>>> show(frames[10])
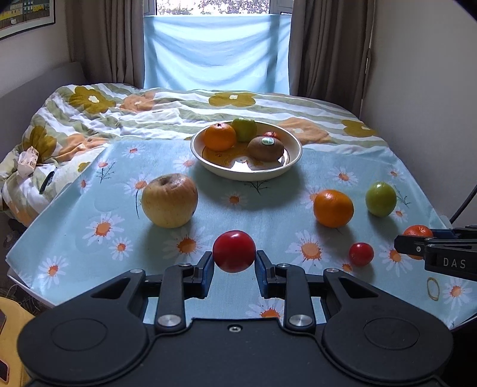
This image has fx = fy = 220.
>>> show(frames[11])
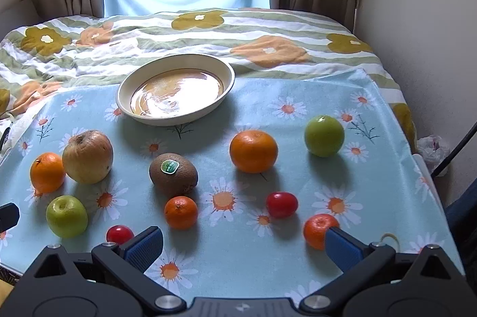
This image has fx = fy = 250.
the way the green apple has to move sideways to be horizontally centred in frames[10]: left.
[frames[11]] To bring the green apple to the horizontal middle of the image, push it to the right.
